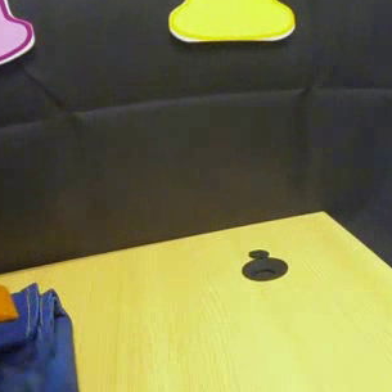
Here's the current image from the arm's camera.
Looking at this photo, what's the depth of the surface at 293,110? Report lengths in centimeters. 53.8 centimeters
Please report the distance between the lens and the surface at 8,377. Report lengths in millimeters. 300 millimeters
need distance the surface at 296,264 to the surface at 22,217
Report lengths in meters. 0.363 meters
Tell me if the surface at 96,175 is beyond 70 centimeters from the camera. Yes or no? no
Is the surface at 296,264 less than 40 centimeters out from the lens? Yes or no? no
